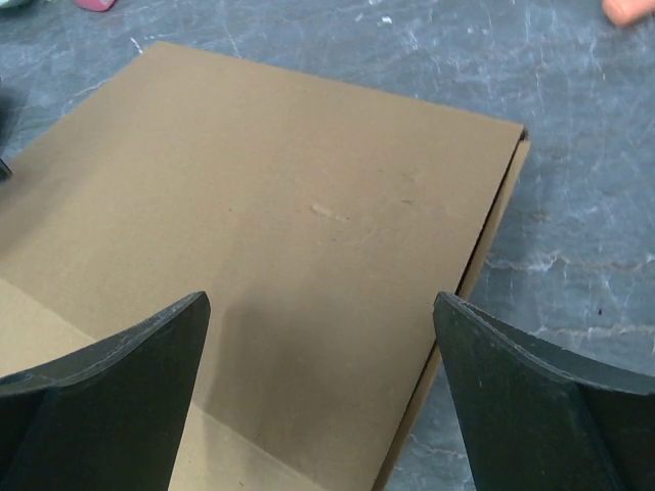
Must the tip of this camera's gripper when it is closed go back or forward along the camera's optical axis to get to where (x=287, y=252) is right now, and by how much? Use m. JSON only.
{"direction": "forward", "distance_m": 0.025}

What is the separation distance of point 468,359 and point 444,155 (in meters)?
0.11

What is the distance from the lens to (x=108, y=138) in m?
0.23

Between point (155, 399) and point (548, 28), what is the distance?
31.5 centimetres

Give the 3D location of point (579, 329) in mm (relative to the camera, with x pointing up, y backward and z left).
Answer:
(-45, -216, -139)

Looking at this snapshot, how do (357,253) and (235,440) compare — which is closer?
(235,440)

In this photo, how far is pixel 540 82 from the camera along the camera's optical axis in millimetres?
258

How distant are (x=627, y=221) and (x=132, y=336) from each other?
0.25 metres

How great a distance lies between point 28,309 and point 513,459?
0.639ft

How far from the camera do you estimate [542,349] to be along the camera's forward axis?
9.1cm

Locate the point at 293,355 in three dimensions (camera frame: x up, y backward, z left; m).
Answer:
(-0.041, -0.151, 0.012)

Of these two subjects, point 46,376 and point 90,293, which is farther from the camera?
point 90,293

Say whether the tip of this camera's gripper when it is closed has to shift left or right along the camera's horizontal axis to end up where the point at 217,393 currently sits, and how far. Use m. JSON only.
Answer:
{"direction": "left", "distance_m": 0.038}

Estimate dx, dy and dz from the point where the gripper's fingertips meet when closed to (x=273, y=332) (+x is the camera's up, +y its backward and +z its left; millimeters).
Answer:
(-13, -7, 18)

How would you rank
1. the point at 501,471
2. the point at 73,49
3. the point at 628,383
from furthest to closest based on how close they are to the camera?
the point at 73,49
the point at 501,471
the point at 628,383

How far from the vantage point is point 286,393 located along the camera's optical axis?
0.14 metres

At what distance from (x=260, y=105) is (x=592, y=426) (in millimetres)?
210

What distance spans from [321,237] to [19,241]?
0.488 feet

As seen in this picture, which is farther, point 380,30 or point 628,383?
point 380,30

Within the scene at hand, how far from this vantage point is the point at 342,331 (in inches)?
6.02

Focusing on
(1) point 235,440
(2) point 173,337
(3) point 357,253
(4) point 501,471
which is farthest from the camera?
(3) point 357,253

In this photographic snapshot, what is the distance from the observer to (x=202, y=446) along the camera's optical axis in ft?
0.46

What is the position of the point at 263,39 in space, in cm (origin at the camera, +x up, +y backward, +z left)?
(17.6, -33.8, 5.3)

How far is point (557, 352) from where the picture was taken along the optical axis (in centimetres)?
9.0

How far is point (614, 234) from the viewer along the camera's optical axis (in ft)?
0.73

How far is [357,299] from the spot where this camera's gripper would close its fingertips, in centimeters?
1.8

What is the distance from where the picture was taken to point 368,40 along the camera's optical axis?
30.6 centimetres
